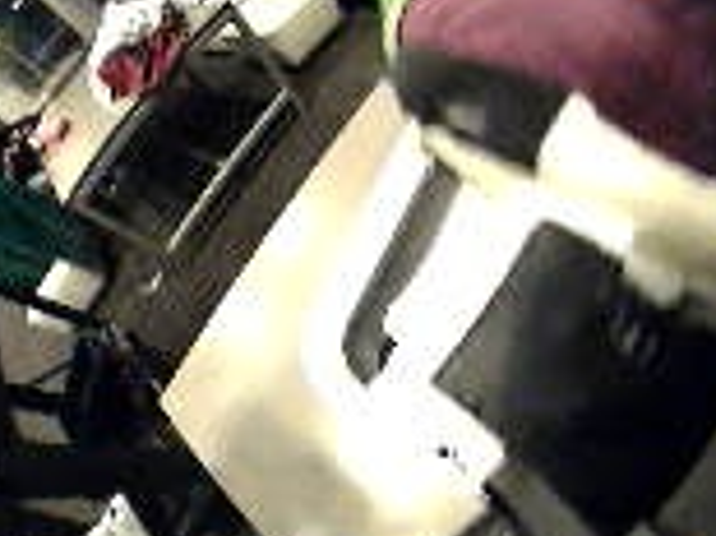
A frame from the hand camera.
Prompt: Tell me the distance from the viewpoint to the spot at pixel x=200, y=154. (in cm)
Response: 156.0 cm

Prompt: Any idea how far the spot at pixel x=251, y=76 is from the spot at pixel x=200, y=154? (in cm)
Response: 78.7 cm

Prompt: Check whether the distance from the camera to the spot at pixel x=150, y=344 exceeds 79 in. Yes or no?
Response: No

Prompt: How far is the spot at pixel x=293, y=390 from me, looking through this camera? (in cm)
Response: 38.1 cm

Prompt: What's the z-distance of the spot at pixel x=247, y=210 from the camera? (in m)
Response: 1.561 m

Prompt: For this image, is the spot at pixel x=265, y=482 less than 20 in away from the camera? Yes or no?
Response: Yes

